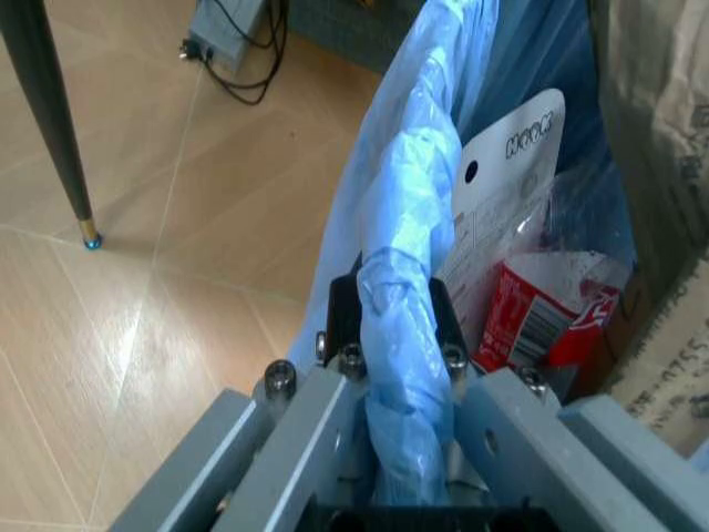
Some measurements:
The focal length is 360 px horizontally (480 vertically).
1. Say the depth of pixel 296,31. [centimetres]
About 109.4 cm.
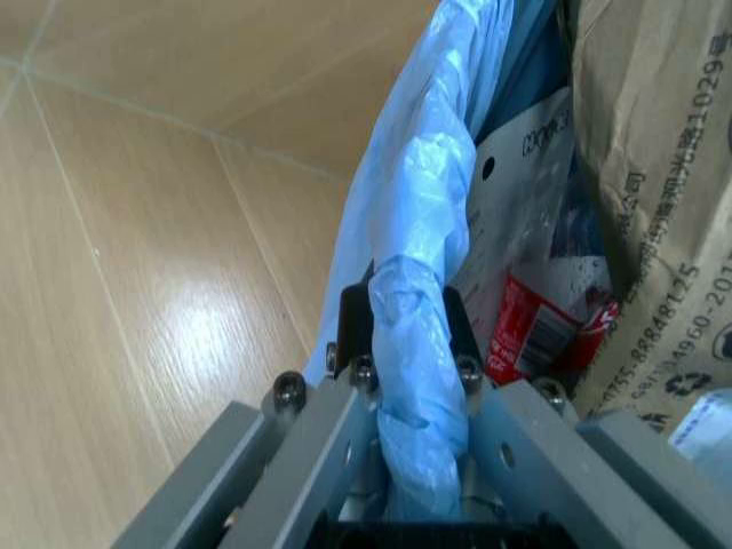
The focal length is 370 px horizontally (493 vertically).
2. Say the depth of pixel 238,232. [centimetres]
About 39.5 cm.
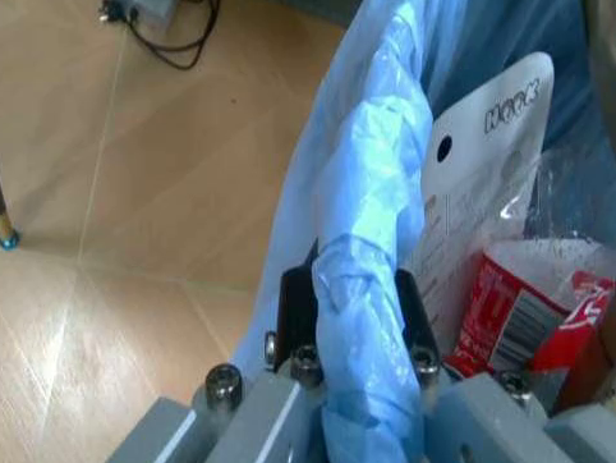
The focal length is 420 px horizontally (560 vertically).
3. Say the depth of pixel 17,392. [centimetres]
About 74.7 cm.
